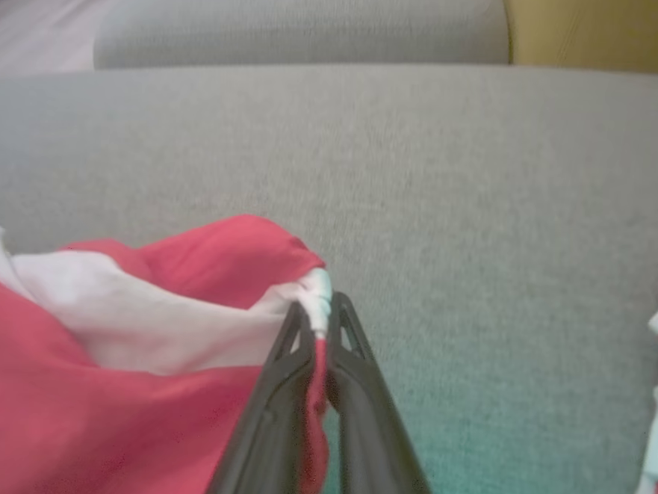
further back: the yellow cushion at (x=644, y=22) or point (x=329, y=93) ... the yellow cushion at (x=644, y=22)
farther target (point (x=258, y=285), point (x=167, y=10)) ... point (x=167, y=10)
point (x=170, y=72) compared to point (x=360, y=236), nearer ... point (x=360, y=236)
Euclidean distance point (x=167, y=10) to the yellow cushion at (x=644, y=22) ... 51.6 centimeters
